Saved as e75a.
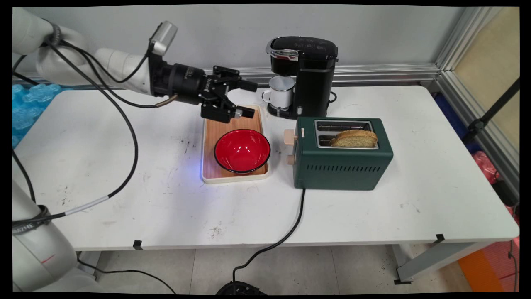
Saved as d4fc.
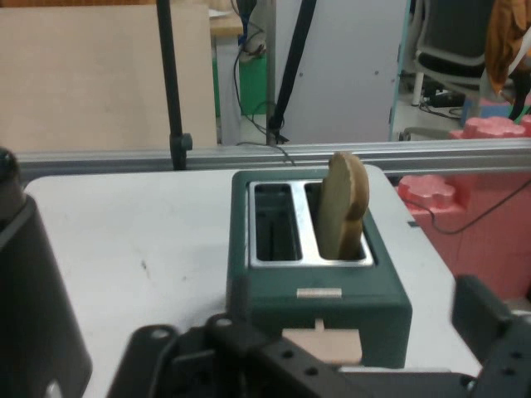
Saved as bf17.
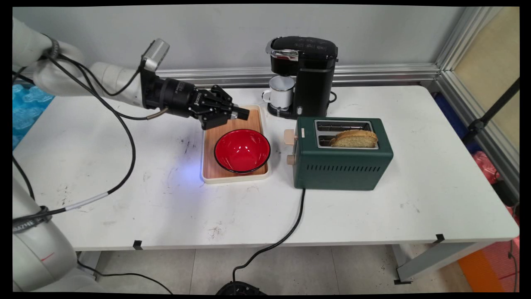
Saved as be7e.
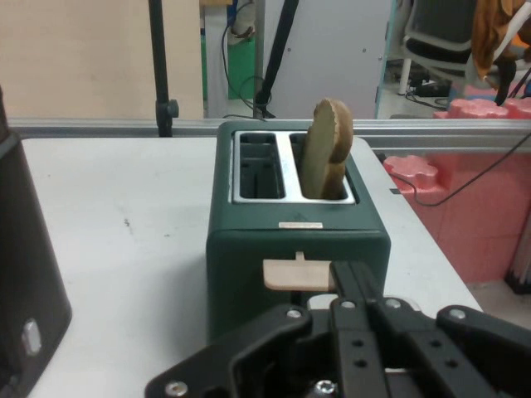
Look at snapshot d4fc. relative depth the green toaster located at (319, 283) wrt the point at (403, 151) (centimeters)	-74.2
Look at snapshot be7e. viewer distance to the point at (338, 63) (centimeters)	123.8
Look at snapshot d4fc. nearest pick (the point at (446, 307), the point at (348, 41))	point at (446, 307)
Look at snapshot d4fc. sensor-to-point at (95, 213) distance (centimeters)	75.8
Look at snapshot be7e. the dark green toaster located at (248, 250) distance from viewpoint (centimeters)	33.9
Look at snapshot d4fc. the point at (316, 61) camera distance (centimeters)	119.5
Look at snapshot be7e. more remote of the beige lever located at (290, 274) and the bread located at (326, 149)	bread
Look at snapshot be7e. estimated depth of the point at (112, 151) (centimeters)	82.8
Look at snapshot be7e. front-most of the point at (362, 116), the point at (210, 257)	point at (210, 257)
